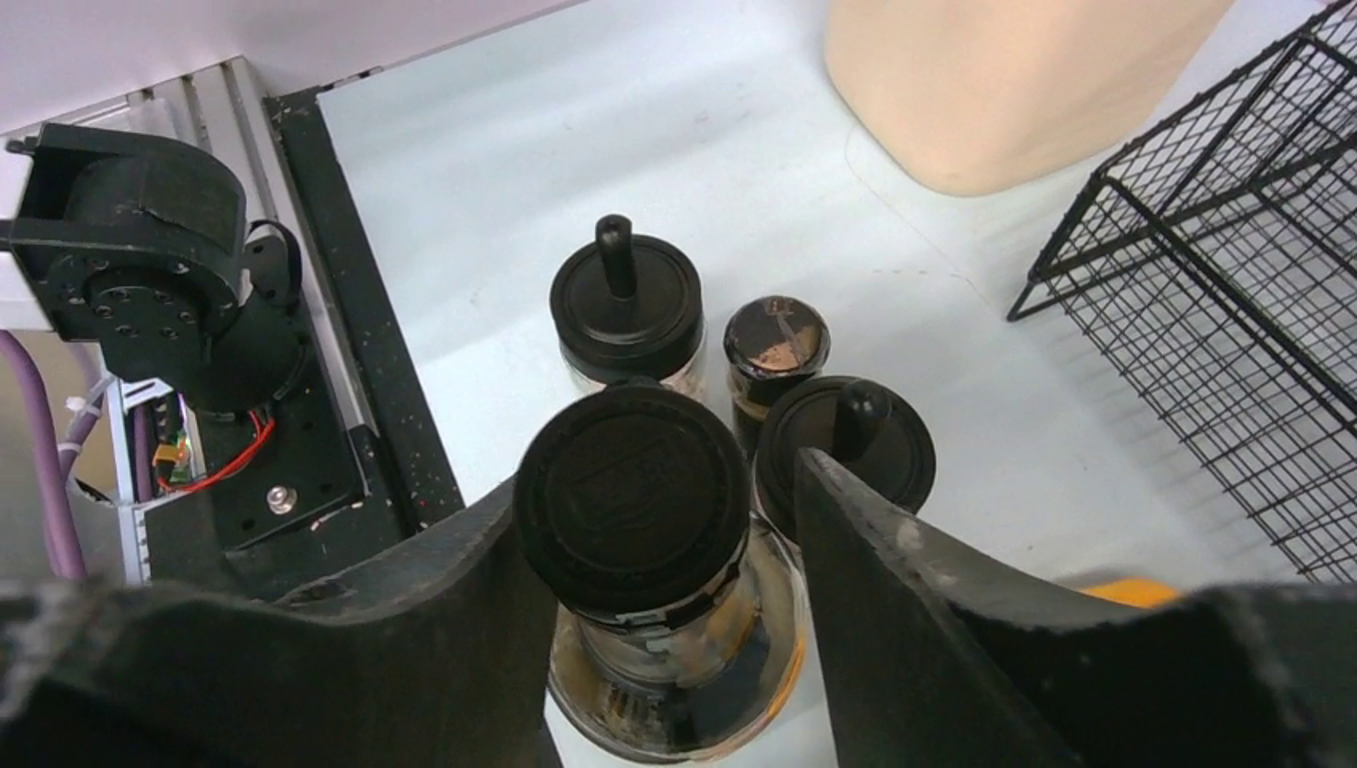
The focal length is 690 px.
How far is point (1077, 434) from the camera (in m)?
0.353
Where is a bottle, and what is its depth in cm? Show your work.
Position in the image: (775, 343)
Edge pixels: (723, 336), (789, 389)
Span in the image = sqrt((789 - 723)**2 + (389 - 336)**2) = 85 px
Real span ~ 3.3 cm
Depth = focal length * real span / span in the image = 690 * 3.3 / 85 = 26.8 cm
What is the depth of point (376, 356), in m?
0.403
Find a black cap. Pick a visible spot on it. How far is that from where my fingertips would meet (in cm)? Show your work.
Where the fingertips would meet: at (681, 466), depth ~ 14.9 cm
Black cap: at (629, 287), depth ~ 26.7 cm
Forward = object depth - fingertip depth = 26.7 - 14.9 = 11.8 cm
Right of the fingertips ~ -2.1 cm
Down from the fingertips ~ -5.6 cm
Straight-line distance = sqrt(forward**2 + right**2 + down**2) = sqrt(11.8**2 + (-2.1)**2 + (-5.6)**2) = 13.2 cm
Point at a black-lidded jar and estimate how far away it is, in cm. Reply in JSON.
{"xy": [840, 415], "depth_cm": 21.8}
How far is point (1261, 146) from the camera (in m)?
0.411
